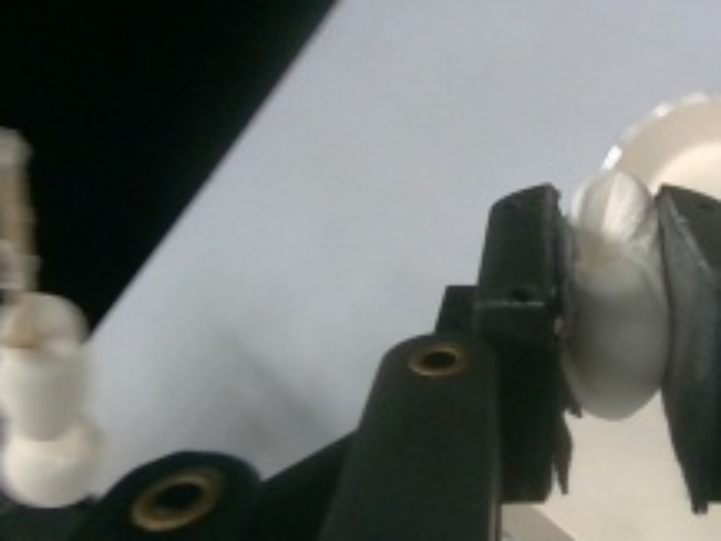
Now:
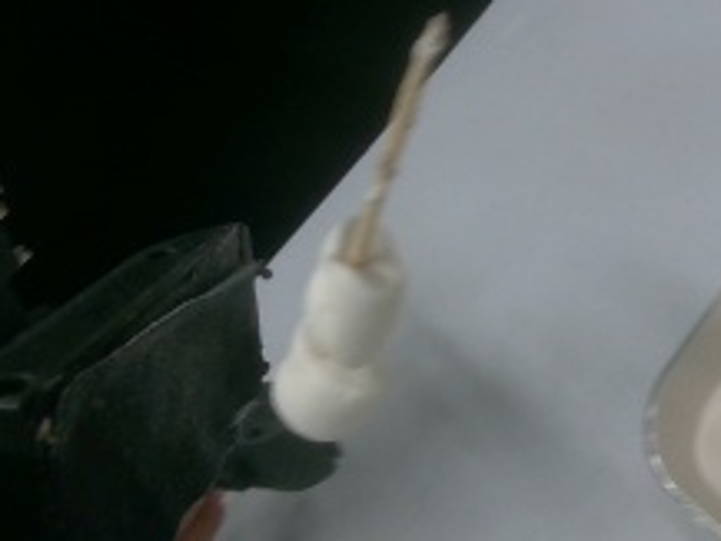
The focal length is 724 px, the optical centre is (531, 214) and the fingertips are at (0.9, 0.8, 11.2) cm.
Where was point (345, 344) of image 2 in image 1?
[32, 420]
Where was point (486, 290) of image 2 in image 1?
[306, 311]
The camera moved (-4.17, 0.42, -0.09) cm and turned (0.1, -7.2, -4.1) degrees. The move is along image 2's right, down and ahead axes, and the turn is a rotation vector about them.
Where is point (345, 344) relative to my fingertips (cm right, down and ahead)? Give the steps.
In image 1: (32, 420)
Lens distortion: small
Without the rotation = (32, 420) rotated by (-0.1, 7.2, 4.1) degrees = (144, 376)
Shift in x = 144 - 345 = -201 px
Pixels from centre = 144 - 531 = -387 px
Depth = (focal length * move right - pixels from centre * move ahead) / shift = (724 * (-4.17) - (-387) * (-0.09)) / (-201) = (-3019.08 - 34.83) / (-201) = -3053.91 / (-201) = 15.2 cm
Right of the camera = (x - centre x) * depth / focal length = (345 - 531) * 15.2 / 724 = -3.9 cm
Down from the camera = (y - centre y) * depth / focal length = (344 - 214) * 15.2 / 724 = 2.7 cm
Offset = (right, down, depth) - fingertips = (-3.9, 2.7, 15.2) - (0.9, 0.8, 11.2) = (-4.8, 1.9, 4.0) cm
Between the fingers? no
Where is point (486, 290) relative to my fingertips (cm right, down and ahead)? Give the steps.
In image 1: (306, 311)
Lens distortion: small
Without the rotation = (306, 311) rotated by (-0.1, 7.2, 4.1) degrees = (396, 297)
Shift in x = 396 - 486 = -90 px
Pixels from centre = 396 - 531 = -135 px
Depth = (focal length * move right - pixels from centre * move ahead) / shift = (724 * (-4.17) - (-135) * (-0.09)) / (-90) = (-3019.08 - 12.15) / (-90) = -3031.23 / (-90) = 33.7 cm
Right of the camera = (x - centre x) * depth / focal length = (486 - 531) * 33.7 / 724 = -2.1 cm
Down from the camera = (y - centre y) * depth / focal length = (290 - 214) * 33.7 / 724 = 3.5 cm
Offset = (right, down, depth) - fingertips = (-2.1, 3.5, 33.7) - (0.9, 0.8, 11.2) = (-3.0, 2.7, 22.5) cm
Between the fingers? no
